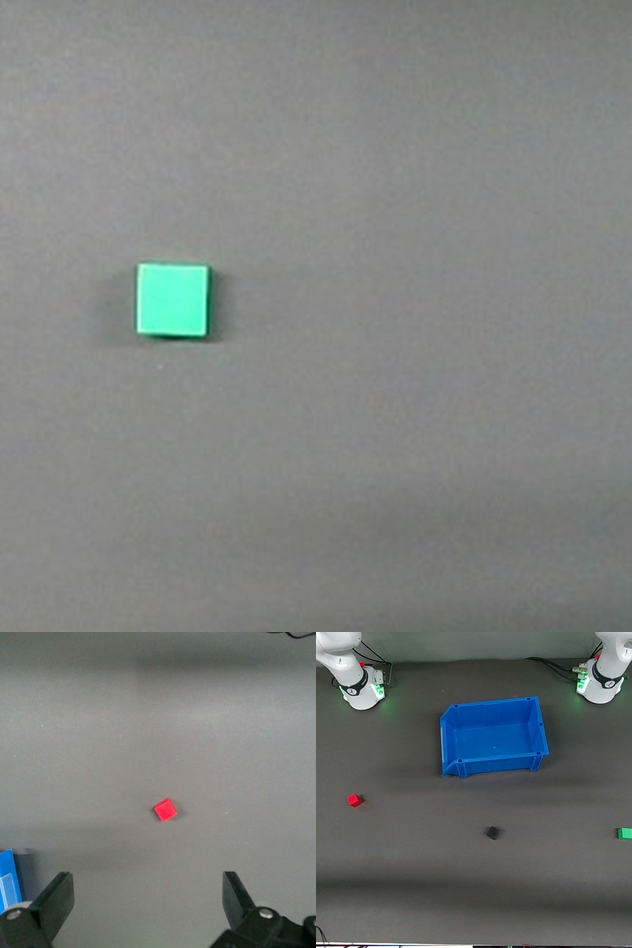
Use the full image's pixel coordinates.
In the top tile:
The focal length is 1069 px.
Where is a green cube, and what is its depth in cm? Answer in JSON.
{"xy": [171, 301], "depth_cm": 54.7}
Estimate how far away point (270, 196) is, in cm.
56.5
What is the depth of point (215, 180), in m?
0.564
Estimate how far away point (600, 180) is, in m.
0.558
